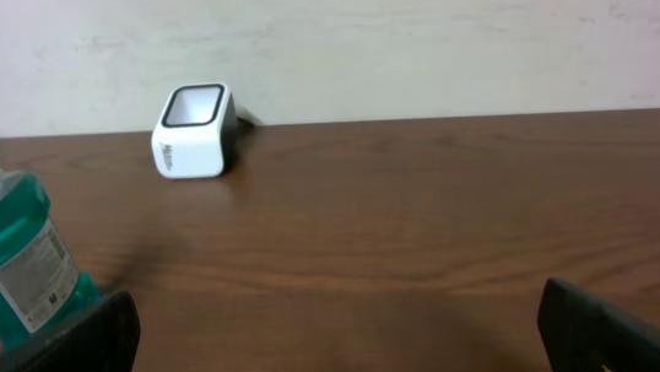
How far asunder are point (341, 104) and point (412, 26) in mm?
146

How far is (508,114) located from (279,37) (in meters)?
0.34

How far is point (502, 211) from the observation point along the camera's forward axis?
0.39 m

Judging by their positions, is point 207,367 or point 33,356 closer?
point 33,356

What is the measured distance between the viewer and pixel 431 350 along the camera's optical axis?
0.27m

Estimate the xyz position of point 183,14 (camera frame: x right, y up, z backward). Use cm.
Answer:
(-20.2, 23.7, -54.1)

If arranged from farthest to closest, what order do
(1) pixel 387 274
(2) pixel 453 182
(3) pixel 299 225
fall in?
(2) pixel 453 182 > (3) pixel 299 225 > (1) pixel 387 274

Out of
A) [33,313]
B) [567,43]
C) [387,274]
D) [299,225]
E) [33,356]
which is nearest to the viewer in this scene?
[33,356]

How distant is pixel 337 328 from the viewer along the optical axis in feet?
0.97

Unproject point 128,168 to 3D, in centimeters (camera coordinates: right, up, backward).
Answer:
(-27.6, 2.4, -54.2)

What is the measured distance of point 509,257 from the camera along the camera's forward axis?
339 millimetres

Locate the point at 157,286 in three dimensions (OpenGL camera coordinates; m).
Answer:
(-0.150, -0.088, -0.348)

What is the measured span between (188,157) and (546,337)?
45.0 cm

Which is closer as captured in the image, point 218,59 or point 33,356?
point 33,356

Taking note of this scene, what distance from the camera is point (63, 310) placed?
0.28 metres

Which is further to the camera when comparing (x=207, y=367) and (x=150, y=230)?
(x=150, y=230)

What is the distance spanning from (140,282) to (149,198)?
0.15m

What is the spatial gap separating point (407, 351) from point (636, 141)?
414 mm

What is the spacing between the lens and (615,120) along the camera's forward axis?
52.8cm

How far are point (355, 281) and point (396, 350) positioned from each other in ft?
0.23

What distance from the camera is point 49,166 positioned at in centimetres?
57.1

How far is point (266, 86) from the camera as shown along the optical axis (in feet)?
1.92

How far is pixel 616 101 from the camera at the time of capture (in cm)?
54.0
